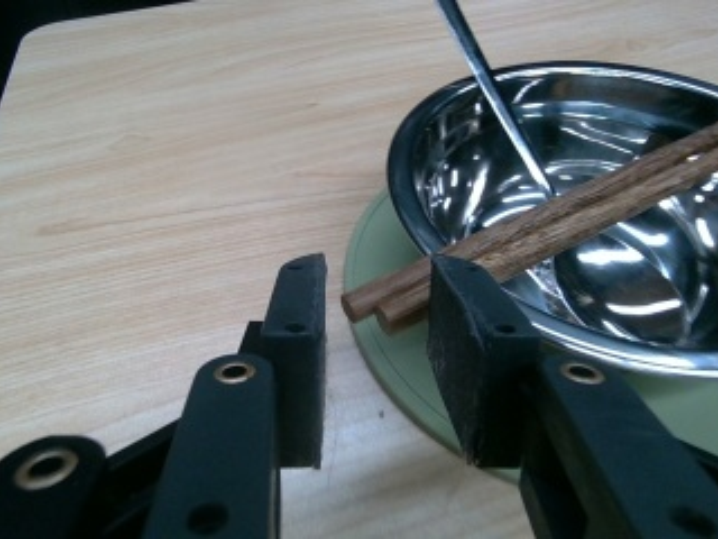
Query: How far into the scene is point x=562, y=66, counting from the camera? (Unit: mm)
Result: Somewhere near 188 millimeters.
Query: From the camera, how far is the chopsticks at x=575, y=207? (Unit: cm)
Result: Estimated at 13.5 centimeters.
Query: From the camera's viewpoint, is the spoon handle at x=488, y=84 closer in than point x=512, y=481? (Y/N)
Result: N
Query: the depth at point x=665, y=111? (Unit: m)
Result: Looks like 0.181 meters.
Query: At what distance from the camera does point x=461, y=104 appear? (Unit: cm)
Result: Roughly 17.8 centimeters from the viewpoint.
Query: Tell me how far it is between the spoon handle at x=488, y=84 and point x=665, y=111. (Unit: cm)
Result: Approximately 6.4 centimeters.
